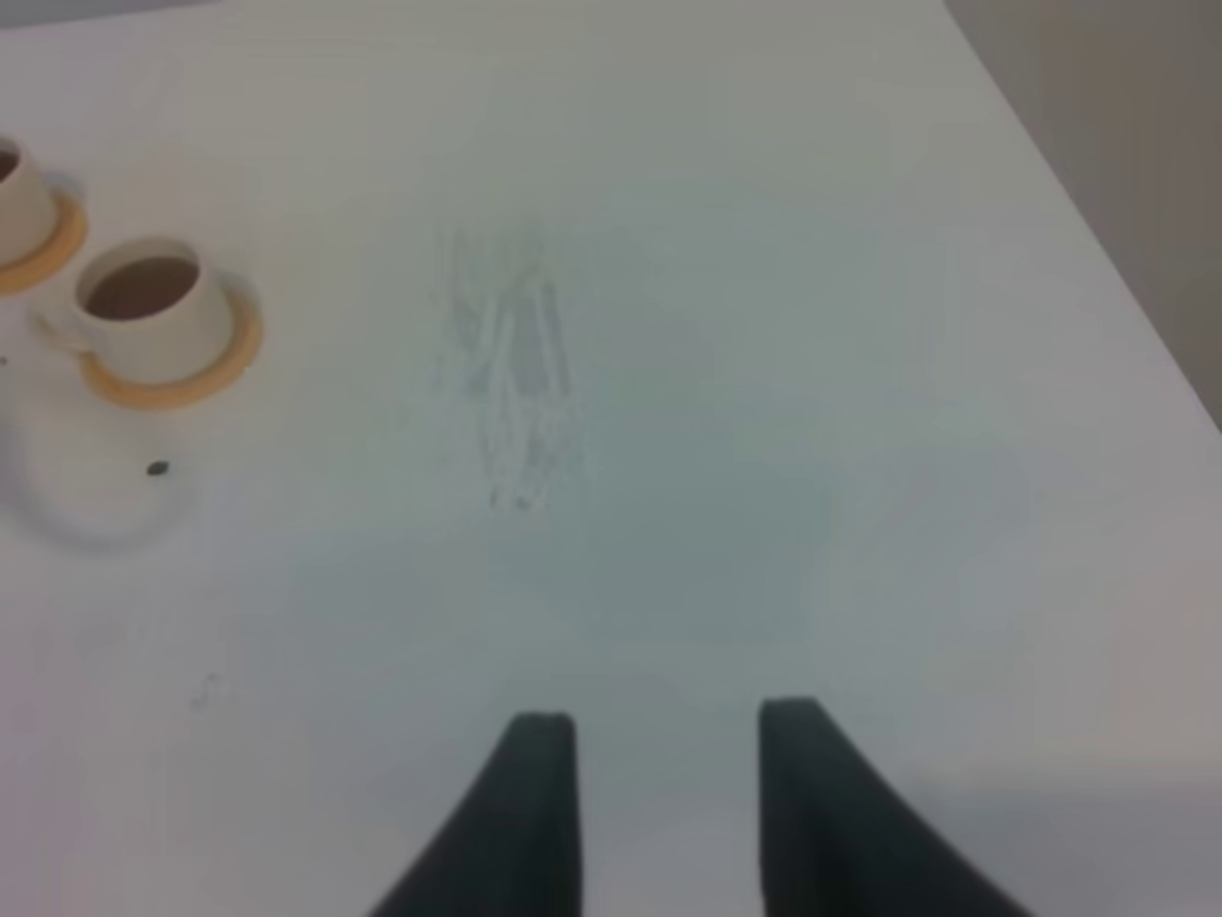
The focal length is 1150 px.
<question>Which side should I shove the white teacup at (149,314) from, right or left, so it slides out of the frame across the closer side edge?</question>
<answer>Right</answer>
<question>Where would the orange coaster at (134,396) land, bottom or top, once the image is given a quarter-turn counterclockwise?</question>
<answer>Bottom</answer>
